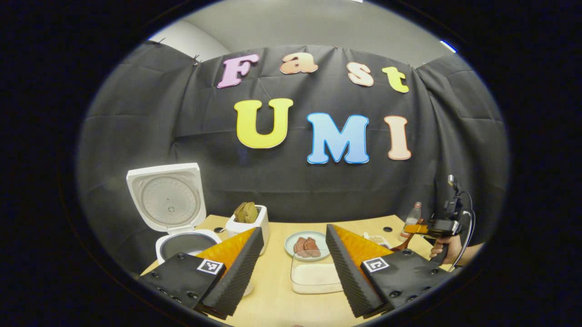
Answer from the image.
Is distance camera to the rice cooker @ column 179, row 227 smaller than 20 cm? Reply YES or NO. NO
Looking at this photo, what's the depth of the white toaster @ column 250, row 224, in centimeters? A rough figure will do. It's roughly 50 cm from the lens.
What's the straight distance from the point at column 307, row 59 over to the rice cooker @ column 179, row 227, in centimeters? A rough figure will do. About 128 cm.
Tell me which of the point at column 186, row 193 and the point at column 229, row 207 is more distant from the lens. Looks like the point at column 229, row 207.
